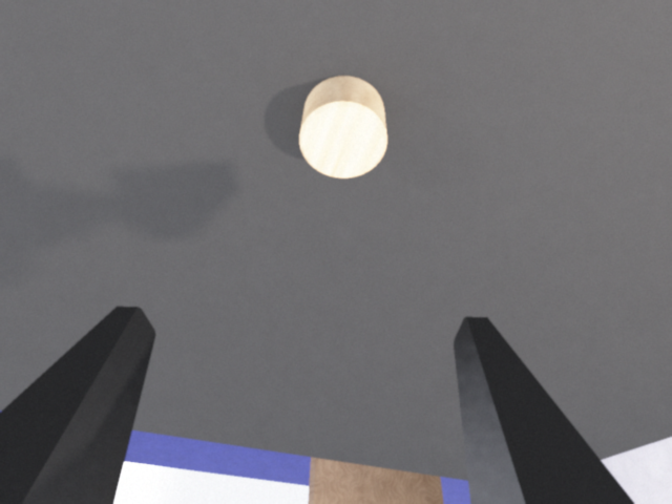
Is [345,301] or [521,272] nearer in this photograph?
[521,272]

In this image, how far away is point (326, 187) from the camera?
0.726ft

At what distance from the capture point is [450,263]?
0.865 feet

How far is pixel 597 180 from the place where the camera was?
0.212 m

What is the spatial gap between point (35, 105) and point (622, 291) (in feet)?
1.183

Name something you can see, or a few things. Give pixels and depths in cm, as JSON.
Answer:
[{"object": "cylinder", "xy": [343, 127], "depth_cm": 16.7}]

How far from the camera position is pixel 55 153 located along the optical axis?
0.211 metres

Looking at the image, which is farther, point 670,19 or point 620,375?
point 620,375

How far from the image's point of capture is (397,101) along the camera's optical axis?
0.184 m

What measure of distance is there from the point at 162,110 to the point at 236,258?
105mm

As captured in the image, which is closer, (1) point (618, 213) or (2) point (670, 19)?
(2) point (670, 19)

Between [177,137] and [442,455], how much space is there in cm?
53.1

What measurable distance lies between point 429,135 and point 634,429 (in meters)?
0.475

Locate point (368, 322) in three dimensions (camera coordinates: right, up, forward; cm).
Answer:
(2.5, -5.5, 31.9)

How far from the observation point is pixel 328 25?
0.531 feet

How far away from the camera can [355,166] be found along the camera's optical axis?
0.181 m

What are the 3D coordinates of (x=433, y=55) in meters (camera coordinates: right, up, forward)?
(0.040, 0.081, 0.169)

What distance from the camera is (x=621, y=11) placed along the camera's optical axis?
0.508 feet
